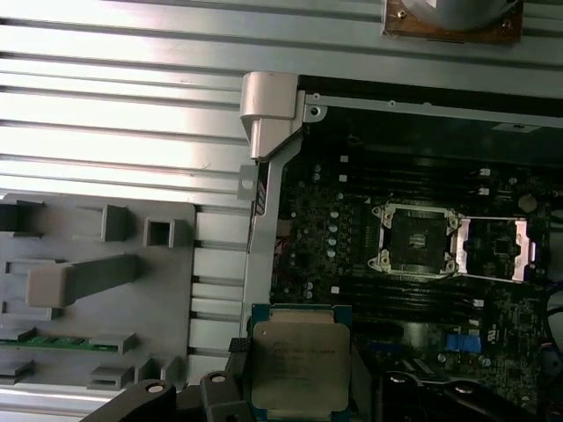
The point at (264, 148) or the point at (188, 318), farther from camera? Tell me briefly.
I'd go with the point at (188, 318).
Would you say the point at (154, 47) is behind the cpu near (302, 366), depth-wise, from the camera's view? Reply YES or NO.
YES
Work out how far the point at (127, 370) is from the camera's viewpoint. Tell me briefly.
I'd say 37.2 cm.
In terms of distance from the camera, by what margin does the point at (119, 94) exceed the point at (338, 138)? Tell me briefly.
Depth difference is 6.4 cm.
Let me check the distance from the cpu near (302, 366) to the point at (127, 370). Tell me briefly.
It's about 29.9 cm.
